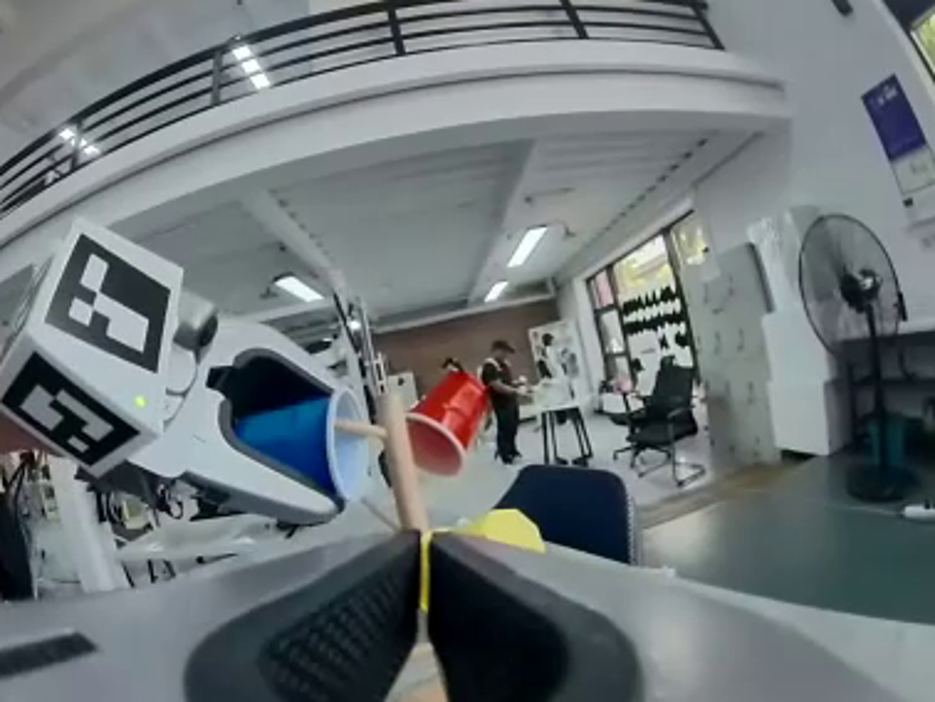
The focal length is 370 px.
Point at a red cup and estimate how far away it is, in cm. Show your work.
Pixel: (441, 426)
Opposite edges: (417, 407), (476, 437)
Size in the image = √((476 − 417)² + (437 − 407)²) = 66 px
Real size ≈ 5.5 cm
Depth = focal length × real size / size in the image = 370 × 5.5 / 66 = 30.8 cm
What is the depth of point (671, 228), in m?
3.999
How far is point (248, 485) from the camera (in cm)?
17.5
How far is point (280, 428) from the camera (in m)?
0.230
